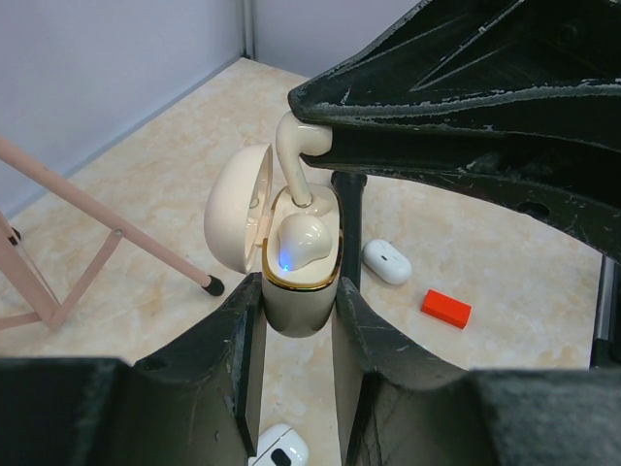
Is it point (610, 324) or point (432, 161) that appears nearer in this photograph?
point (432, 161)

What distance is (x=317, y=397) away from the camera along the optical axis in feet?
1.36

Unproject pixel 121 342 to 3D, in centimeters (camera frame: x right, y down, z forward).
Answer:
(-20.3, 11.7, 44.1)

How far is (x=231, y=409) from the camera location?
75mm

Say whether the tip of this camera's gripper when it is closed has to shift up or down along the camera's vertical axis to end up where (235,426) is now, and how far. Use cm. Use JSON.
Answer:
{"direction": "down", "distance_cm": 1.7}

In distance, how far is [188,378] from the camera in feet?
0.21

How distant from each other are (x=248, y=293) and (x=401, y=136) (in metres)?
0.07

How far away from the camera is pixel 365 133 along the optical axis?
5.44 inches

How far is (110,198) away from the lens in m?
0.58

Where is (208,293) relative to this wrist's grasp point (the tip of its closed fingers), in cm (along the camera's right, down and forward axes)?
(-11.5, 5.1, 33.7)

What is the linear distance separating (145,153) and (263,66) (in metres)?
0.34

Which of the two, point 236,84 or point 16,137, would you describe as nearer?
point 16,137

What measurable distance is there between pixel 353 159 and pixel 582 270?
52.1cm

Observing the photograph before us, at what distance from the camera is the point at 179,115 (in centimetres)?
72.6

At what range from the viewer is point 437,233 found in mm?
567

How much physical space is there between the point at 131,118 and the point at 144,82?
0.222 feet

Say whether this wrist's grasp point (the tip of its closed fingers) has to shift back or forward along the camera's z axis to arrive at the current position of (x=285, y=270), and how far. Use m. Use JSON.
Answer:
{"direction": "back", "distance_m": 0.037}

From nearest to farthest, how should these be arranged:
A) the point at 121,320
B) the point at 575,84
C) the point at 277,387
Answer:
the point at 575,84
the point at 277,387
the point at 121,320

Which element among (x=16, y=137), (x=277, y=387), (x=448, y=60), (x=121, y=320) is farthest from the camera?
(x=16, y=137)

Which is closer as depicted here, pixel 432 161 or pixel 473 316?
pixel 432 161

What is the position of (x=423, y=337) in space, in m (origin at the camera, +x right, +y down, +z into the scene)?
(0.124, 0.114, 0.464)

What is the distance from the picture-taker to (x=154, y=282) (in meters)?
0.49

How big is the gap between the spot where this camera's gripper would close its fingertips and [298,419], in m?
0.30

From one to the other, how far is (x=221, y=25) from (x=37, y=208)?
1.644ft

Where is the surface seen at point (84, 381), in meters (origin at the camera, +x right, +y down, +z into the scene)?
(-0.018, 0.012, 0.033)

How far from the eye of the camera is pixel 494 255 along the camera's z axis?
1.790 feet
